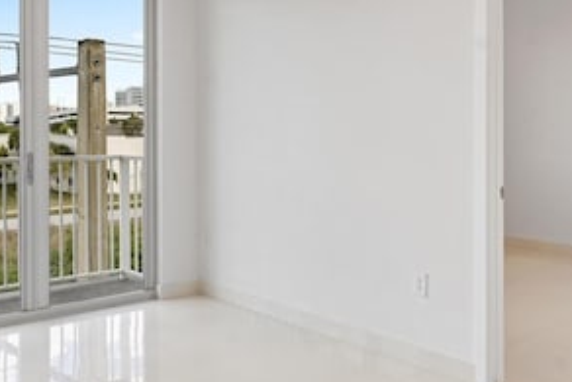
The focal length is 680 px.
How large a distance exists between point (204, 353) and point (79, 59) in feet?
6.92

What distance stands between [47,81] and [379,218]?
221 centimetres

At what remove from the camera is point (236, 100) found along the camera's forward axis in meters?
4.67

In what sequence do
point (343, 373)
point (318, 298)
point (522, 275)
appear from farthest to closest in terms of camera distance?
1. point (522, 275)
2. point (318, 298)
3. point (343, 373)

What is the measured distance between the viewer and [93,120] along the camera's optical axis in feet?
15.2

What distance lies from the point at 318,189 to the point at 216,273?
119 centimetres

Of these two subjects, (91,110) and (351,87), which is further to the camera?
(91,110)

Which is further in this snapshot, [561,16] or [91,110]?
[561,16]

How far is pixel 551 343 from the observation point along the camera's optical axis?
13.6ft

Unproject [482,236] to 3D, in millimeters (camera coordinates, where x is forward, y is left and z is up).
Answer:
(3383, -904, -200)

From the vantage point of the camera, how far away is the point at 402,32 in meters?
3.64

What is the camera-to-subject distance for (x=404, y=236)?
3.74 meters

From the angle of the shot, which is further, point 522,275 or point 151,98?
point 522,275

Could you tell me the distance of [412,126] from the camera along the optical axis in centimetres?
364

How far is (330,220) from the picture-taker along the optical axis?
412 cm

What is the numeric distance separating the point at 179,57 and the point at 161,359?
2194 mm

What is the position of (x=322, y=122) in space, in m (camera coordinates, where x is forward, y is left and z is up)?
(4.11, -0.20, 0.41)

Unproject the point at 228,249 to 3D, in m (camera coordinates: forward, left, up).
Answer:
(4.83, 0.42, -0.40)

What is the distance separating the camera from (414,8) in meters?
3.57

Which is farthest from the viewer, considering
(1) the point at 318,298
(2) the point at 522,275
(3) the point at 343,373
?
(2) the point at 522,275

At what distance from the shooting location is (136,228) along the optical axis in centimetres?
510

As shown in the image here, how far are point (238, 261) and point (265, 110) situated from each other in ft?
3.51

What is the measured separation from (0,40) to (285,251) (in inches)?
88.4
